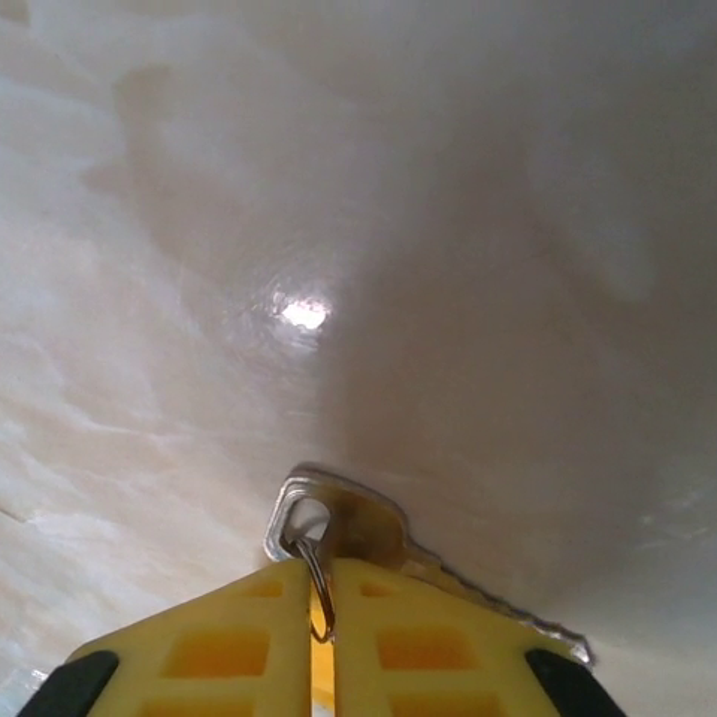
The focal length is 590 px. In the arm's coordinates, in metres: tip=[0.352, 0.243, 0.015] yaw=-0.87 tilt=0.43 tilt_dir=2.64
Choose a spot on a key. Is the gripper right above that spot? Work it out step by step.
Key: pixel (344, 526)
Where the gripper would land: (337, 561)
Error right in the picture ≈ 0.001 m
Error up in the picture ≈ 0.011 m
Picture right, in the arm's axes = (cos(yaw), sin(yaw)) = (cos(-0.87), sin(-0.87)) = (0.645, -0.764)
Picture up, in the arm's axes = (-sin(yaw), cos(yaw)) = (0.764, 0.645)
Move = error right * picture right + error up * picture up = 0.001 * (0.645, -0.764) + 0.011 * (0.764, 0.645) = (0.009, 0.006) m
Target = tip + move = (0.352, 0.243) + (0.009, 0.006) = (0.361, 0.249) m
Length of the move = sqrt(0.009^2 + 0.006^2) = 0.011 m
Lined up (within 0.02 m)? 0.011 < 0.02, so yes
